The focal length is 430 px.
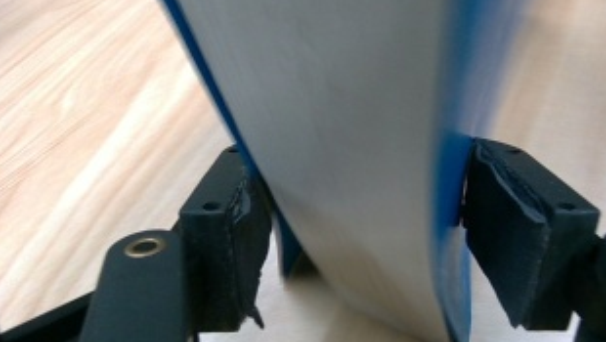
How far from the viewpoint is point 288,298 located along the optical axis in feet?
0.43

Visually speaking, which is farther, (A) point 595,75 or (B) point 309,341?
(A) point 595,75

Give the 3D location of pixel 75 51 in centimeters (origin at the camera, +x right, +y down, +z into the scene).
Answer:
(-11.9, -6.3, 23.6)

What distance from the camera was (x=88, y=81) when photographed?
218mm

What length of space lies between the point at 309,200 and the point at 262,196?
0.01 meters

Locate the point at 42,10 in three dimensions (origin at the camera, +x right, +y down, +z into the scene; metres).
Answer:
(-0.154, -0.095, 0.269)

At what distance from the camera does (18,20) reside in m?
0.27

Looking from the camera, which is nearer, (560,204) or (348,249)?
(560,204)

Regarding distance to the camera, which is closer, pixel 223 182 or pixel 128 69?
pixel 223 182

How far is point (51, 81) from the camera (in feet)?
0.73

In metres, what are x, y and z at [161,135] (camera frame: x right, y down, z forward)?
(-0.059, -0.015, 0.186)

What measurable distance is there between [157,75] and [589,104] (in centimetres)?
19.2

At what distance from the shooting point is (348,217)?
0.08 metres

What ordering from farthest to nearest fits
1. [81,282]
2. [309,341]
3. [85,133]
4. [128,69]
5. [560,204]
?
[128,69]
[85,133]
[81,282]
[309,341]
[560,204]

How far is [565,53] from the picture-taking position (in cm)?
18.0

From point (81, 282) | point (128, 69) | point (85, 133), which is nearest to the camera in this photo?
point (81, 282)

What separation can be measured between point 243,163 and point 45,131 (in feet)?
0.48

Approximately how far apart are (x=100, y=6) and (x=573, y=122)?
0.850 ft

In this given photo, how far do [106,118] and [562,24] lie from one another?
21.6cm

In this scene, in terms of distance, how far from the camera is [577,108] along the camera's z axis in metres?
0.16

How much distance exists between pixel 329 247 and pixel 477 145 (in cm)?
4.2

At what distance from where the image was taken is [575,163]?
0.14 m

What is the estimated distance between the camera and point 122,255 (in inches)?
2.88
